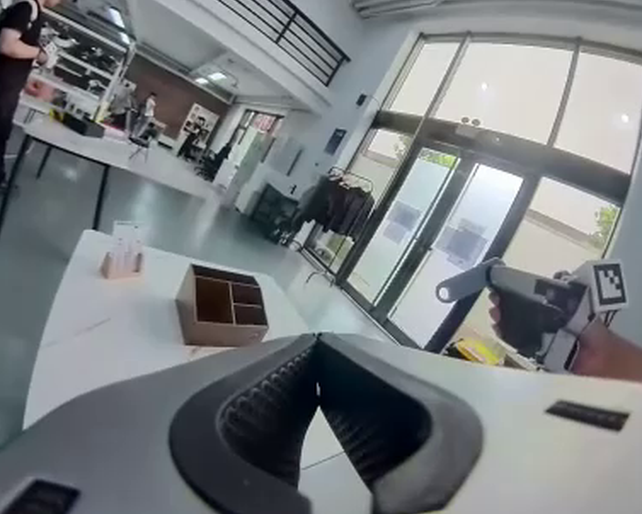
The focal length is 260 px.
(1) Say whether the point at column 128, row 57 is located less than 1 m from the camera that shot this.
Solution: no
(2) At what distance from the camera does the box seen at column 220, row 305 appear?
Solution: 0.65 m
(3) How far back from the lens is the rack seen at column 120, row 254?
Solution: 0.54 m
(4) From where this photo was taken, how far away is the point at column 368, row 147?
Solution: 3.94 m
